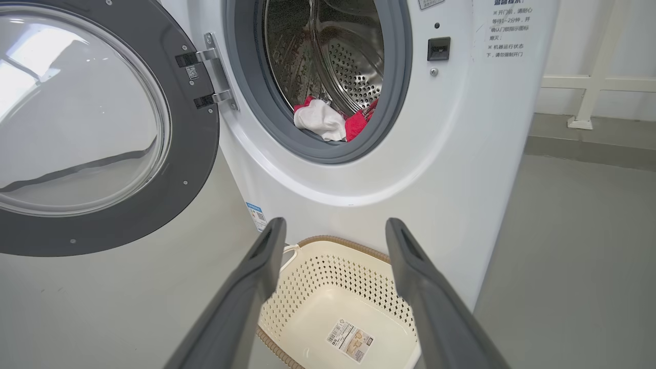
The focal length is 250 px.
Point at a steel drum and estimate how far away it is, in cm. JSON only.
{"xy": [353, 66], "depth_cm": 71.6}
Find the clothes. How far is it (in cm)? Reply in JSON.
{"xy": [328, 121], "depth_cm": 49.9}
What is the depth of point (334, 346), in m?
0.49
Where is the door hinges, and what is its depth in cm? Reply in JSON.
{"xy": [218, 74], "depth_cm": 48.1}
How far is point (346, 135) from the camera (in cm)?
47.2
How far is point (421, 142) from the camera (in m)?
0.33
